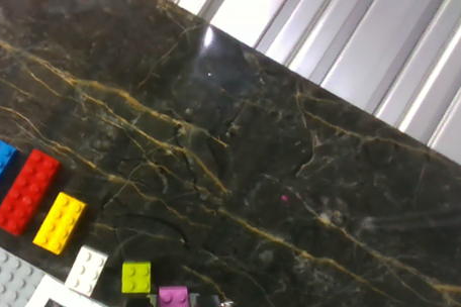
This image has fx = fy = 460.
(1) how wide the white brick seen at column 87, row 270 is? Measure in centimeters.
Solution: 1.7 centimeters.
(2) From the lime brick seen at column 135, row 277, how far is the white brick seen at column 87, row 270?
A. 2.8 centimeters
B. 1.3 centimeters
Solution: A
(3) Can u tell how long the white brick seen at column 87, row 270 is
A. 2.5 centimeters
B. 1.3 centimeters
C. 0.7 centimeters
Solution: A
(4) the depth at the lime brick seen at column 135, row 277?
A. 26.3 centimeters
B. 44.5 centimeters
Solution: A
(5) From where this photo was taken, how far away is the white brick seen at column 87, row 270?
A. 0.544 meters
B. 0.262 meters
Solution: B
